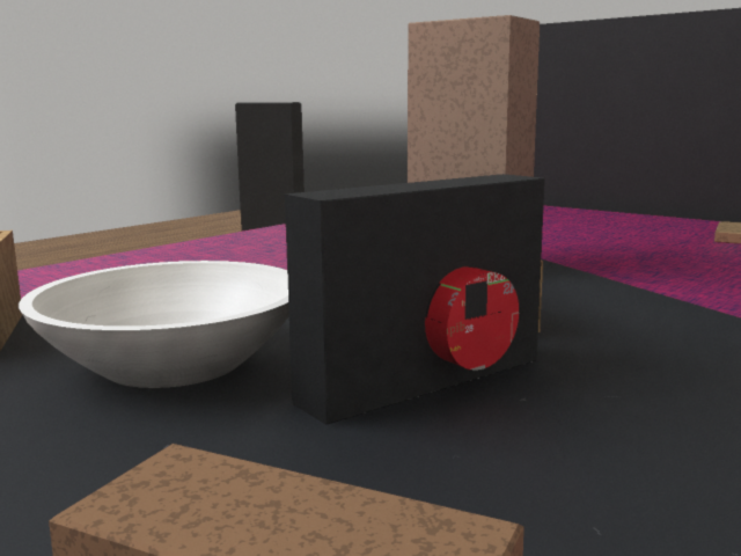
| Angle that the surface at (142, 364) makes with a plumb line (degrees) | 43 |
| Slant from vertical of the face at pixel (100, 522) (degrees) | 89 |
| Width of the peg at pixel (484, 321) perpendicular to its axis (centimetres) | 3.7 |
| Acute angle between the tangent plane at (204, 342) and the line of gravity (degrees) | 34 |
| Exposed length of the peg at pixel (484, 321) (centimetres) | 1.2 |
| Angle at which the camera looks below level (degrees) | 13 |
